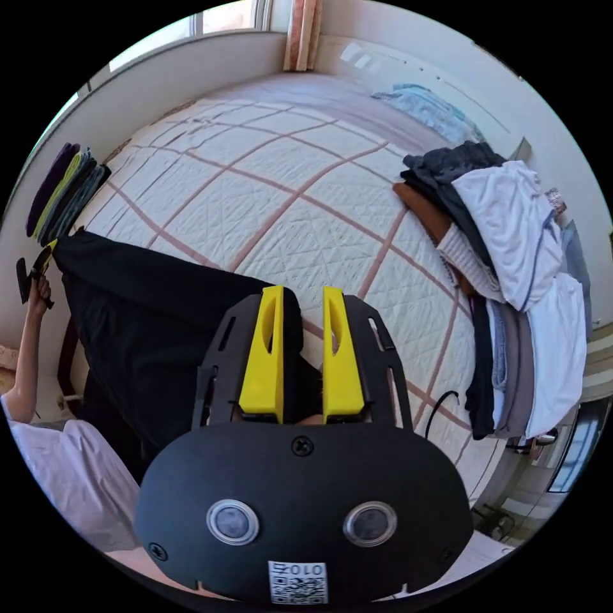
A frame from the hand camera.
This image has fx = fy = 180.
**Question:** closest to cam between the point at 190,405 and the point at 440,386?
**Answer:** the point at 190,405

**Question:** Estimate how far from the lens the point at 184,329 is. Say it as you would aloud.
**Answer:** twenty centimetres

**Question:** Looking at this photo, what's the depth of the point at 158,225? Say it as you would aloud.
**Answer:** twenty-three centimetres

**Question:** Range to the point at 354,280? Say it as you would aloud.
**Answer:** twenty-five centimetres

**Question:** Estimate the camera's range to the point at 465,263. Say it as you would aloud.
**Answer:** twenty-three centimetres

